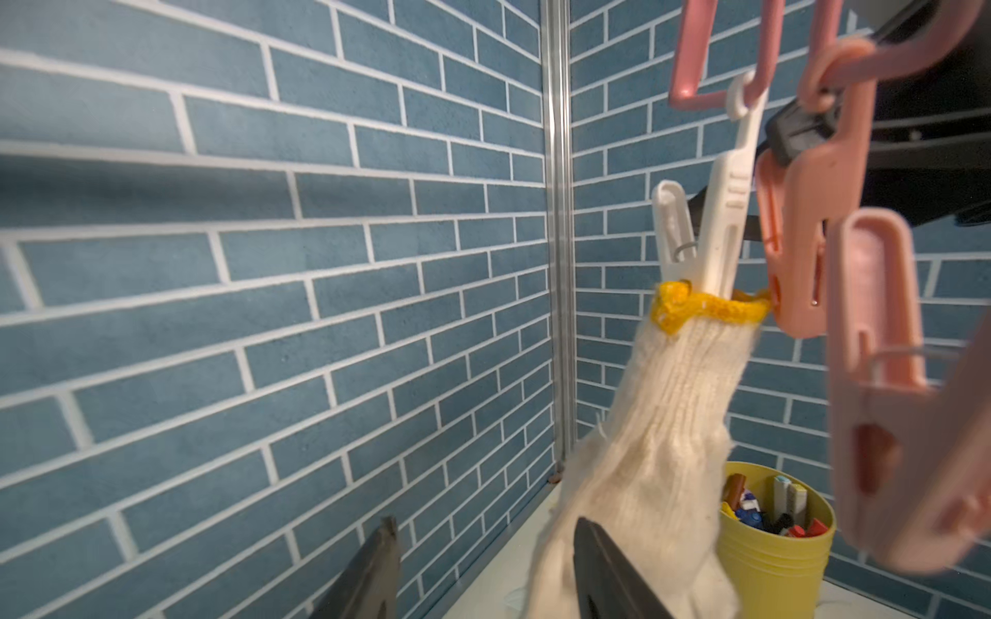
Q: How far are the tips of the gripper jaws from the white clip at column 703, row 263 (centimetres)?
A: Roughly 12.9 cm.
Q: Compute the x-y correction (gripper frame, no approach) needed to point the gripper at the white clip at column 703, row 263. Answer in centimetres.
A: Right by 9.1 cm, up by 4.7 cm.
